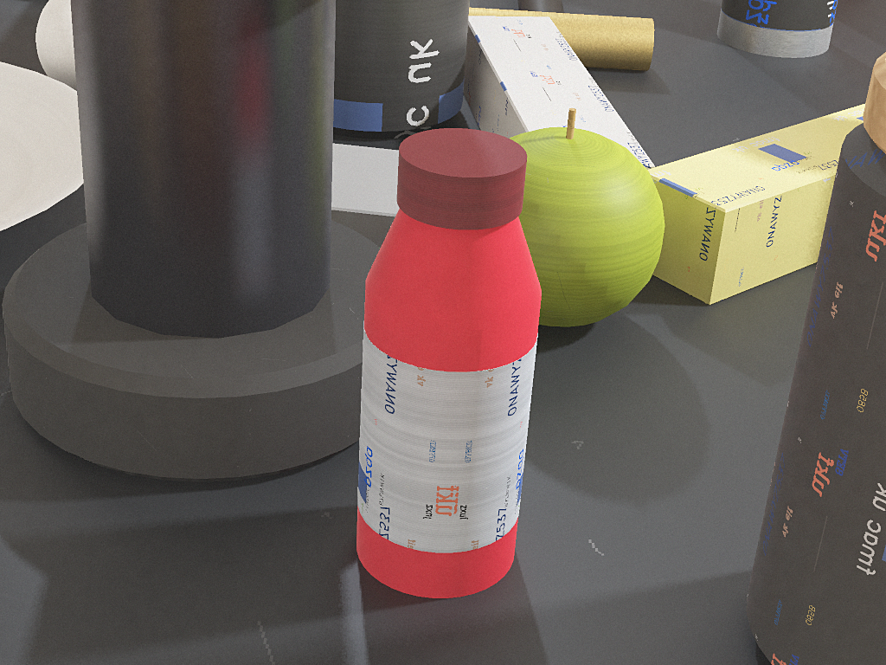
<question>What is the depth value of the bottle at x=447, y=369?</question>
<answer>About 33 centimetres.</answer>
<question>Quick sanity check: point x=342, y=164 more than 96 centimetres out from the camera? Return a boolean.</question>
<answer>False</answer>
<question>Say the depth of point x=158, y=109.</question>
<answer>About 37 centimetres.</answer>
